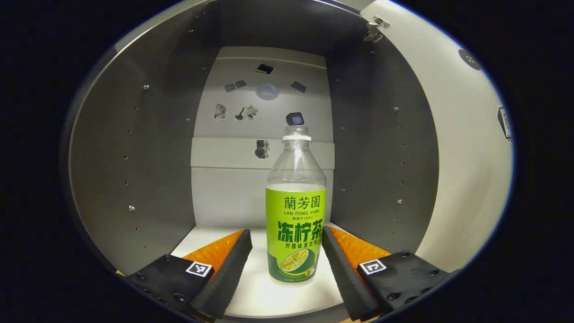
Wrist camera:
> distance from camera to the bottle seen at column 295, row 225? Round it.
Estimated at 11 centimeters.
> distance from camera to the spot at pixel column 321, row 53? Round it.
Estimated at 39 centimeters.
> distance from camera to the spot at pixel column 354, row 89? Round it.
Estimated at 30 centimeters.
